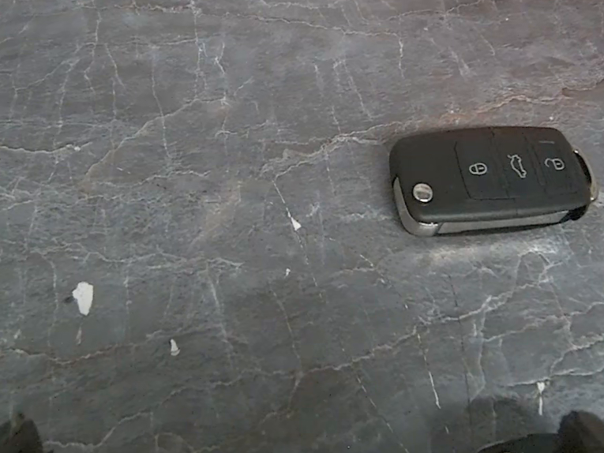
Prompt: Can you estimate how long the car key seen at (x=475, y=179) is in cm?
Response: 6.8

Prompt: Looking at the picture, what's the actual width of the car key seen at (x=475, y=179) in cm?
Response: 3.3

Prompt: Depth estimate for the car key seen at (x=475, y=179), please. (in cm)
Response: 17.3

